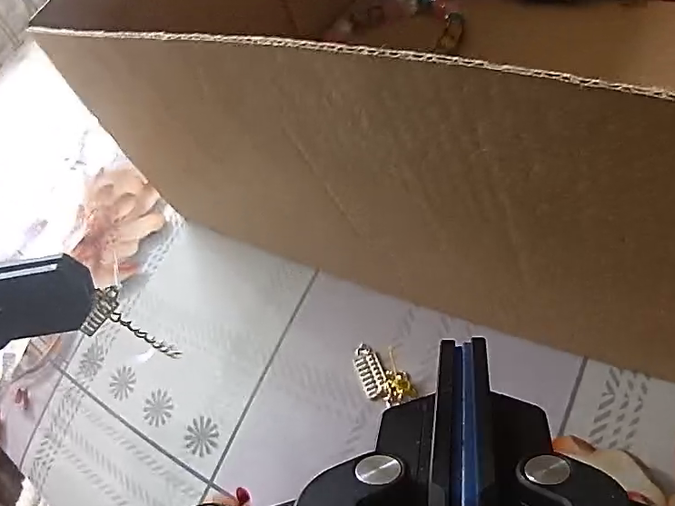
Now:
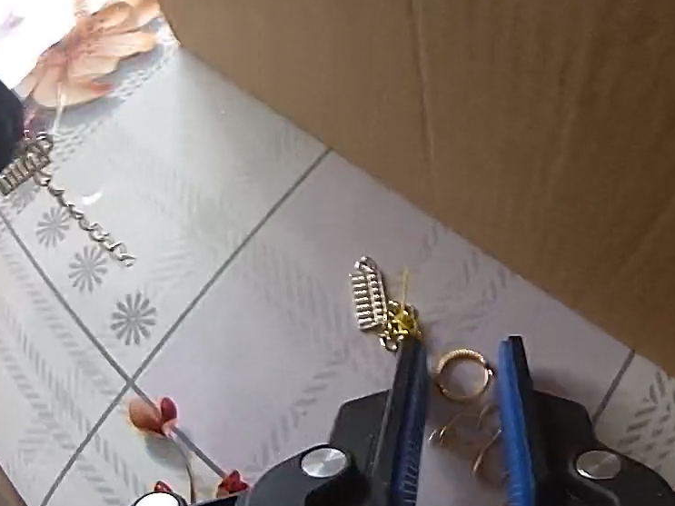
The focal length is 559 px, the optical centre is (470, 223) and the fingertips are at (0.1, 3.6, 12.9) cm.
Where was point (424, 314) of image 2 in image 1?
[414, 376]
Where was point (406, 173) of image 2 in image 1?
[376, 274]
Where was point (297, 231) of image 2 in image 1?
[308, 338]
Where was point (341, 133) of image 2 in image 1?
[321, 258]
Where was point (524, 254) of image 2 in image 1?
[483, 310]
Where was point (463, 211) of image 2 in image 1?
[427, 290]
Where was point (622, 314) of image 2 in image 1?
[572, 333]
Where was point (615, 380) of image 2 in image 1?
[575, 385]
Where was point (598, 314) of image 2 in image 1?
[550, 338]
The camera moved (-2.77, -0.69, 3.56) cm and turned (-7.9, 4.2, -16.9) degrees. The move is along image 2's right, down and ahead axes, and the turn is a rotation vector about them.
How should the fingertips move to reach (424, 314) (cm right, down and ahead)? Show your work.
Same point in image 1: (414, 376)
Lens distortion: small
With the camera's turn undone = (414, 376) rotated by (7.9, -4.2, 16.9) degrees = (344, 270)
Parallax in x = 344 - 424 = -80 px
Pixels from centre = 344 - 470 = -126 px
Depth = (focal length · move right - pixels from centre · move ahead) / parallax = (559 · (-2.77) - (-126) · 3.56) / (-80) = (-1548.43 - (-448.56)) / (-80) = -1099.87 / (-80) = 13.7 cm
Right of the camera = (x - centre x) · depth / focal length = (424 - 470) · 13.7 / 559 = -1.1 cm
Down from the camera = (y - centre y) · depth / focal length = (314 - 223) · 13.7 / 559 = 2.2 cm
From the fingertips = (right, down, depth) - fingertips = (-1.1, 2.2, 13.7) - (0.1, 3.6, 12.9) = (-1.2, -1.4, 0.8) cm
Between the fingers? maybe
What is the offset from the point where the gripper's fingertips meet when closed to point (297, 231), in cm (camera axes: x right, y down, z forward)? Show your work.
Same point in image 1: (308, 338)
Lens distortion: too large to triangulate
Depth by eye ≈ 14.4 cm
Right of the camera = (x - centre x) · depth / focal length = (297 - 470) · 14.4 / 559 = -4.5 cm
Down from the camera = (y - centre y) · depth / focal length = (231 - 223) · 14.4 / 559 = 0.2 cm
From the fingertips = (right, down, depth) - fingertips = (-4.5, 0.2, 14.4) - (0.1, 3.6, 12.9) = (-4.6, -3.4, 1.5) cm
Between the fingers? no
